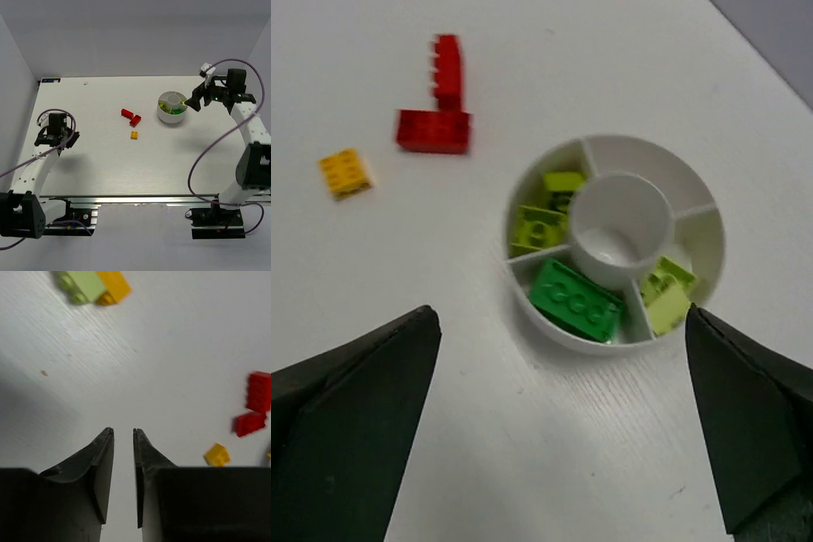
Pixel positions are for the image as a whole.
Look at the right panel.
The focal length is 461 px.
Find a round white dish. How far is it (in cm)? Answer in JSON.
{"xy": [708, 231], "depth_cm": 31.7}
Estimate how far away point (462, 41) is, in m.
0.446
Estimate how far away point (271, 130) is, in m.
0.403
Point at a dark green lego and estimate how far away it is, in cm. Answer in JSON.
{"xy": [575, 297], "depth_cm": 30.8}
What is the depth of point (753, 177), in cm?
42.9
